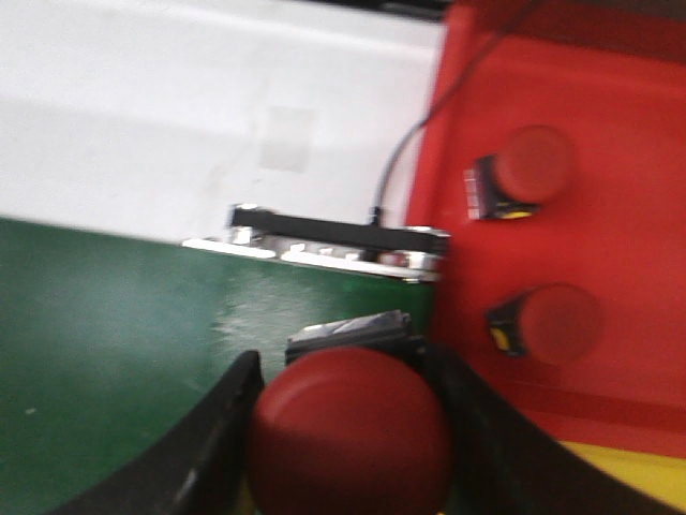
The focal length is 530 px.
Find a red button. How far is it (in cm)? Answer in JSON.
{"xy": [534, 163], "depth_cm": 25.6}
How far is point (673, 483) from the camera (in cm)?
30.9
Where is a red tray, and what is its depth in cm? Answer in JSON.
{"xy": [611, 238], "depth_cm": 32.9}
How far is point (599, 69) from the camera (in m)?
0.341
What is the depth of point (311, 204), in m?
0.332
